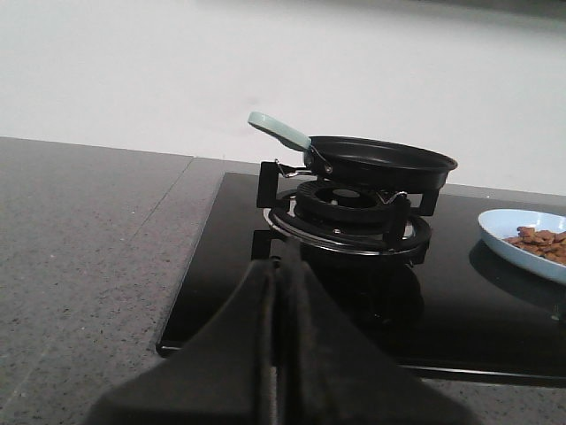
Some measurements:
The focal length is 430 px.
measured depth of pixel (493, 128) - 75 centimeters
pixel (511, 355) distance to camera - 28 centimeters
closer to viewer pixel (296, 326) vs pixel (463, 51) - pixel (296, 326)
